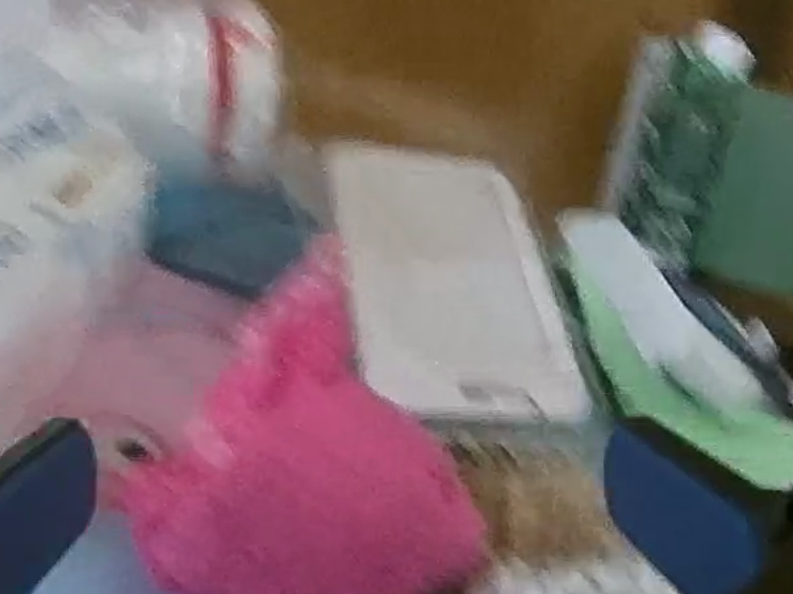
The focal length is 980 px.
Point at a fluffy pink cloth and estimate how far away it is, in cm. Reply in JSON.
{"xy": [300, 509], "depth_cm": 17.1}
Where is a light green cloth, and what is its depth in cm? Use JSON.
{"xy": [768, 450], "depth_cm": 27.5}
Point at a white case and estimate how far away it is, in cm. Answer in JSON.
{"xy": [460, 331], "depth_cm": 28.1}
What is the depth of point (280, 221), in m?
0.347
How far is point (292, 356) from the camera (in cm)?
19.2
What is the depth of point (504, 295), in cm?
29.8
